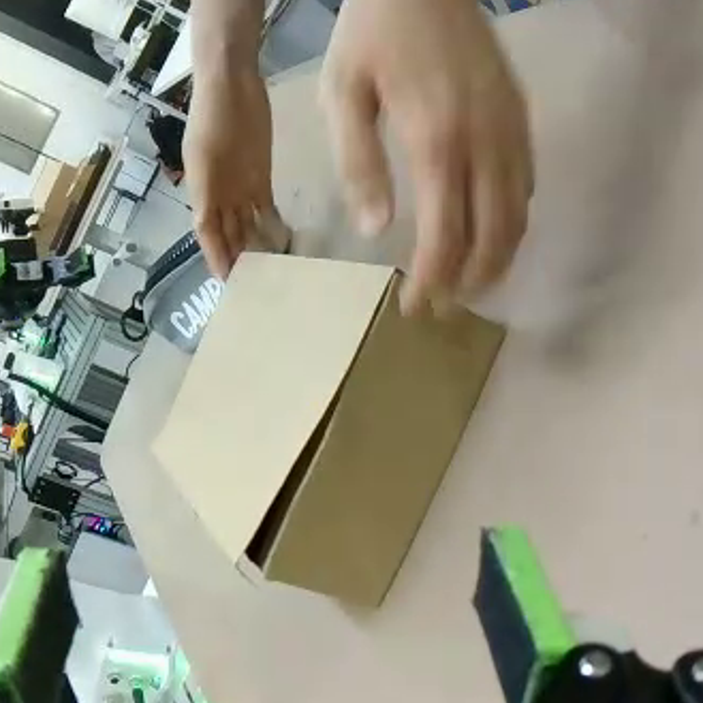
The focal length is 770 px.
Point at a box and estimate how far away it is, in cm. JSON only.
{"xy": [319, 413], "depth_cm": 40.8}
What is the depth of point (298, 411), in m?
0.432
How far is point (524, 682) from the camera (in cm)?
10.2
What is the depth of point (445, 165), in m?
0.319
